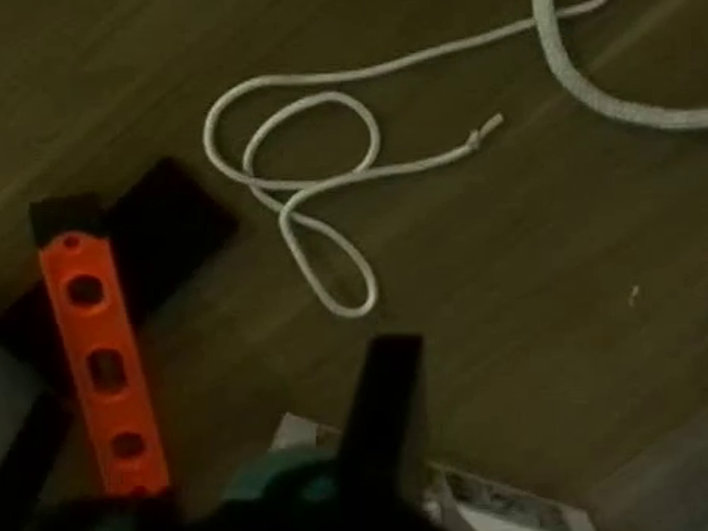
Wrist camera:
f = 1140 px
In camera coordinates, pixel (231, 95) has a depth of 727 millimetres.
Pixel (646, 84) is at a depth of 728 millimetres.
The z-distance from the camera to pixel (417, 214) is 752 millimetres.
The real-world distance between pixel (618, 290) and pixel (693, 455) is approximately 145 millimetres.
The camera depth at pixel (618, 290) is 773 millimetres.
From pixel (646, 84) to pixel (231, 95) it is 267 millimetres.
